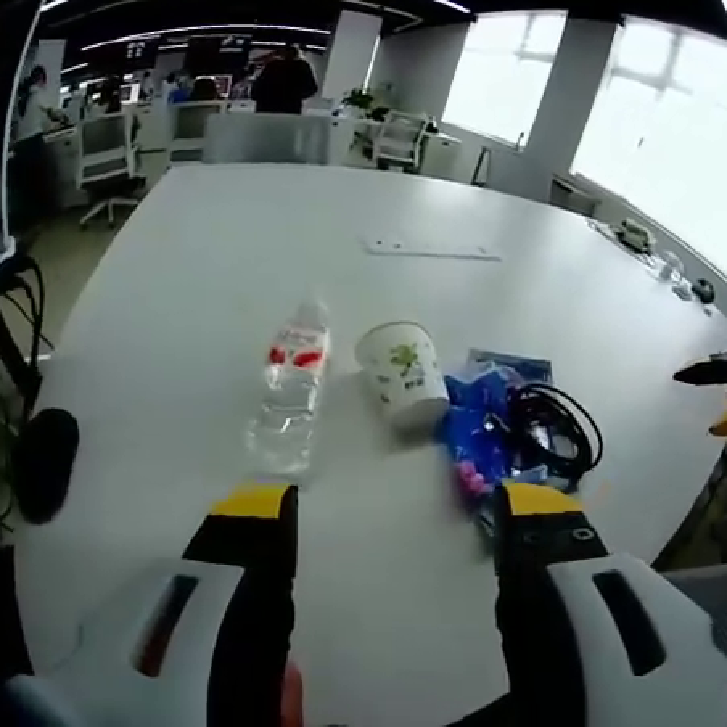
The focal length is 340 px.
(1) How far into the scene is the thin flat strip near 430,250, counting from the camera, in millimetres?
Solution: Roughly 596 millimetres
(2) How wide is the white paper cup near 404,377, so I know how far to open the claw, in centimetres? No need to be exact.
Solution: Roughly 6 centimetres
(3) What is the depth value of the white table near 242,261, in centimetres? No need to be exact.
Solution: Roughly 44 centimetres
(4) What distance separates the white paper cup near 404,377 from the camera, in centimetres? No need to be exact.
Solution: Roughly 27 centimetres
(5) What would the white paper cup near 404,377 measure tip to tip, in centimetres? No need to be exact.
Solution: Roughly 10 centimetres
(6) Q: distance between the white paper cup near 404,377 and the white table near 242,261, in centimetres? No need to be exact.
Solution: Roughly 31 centimetres
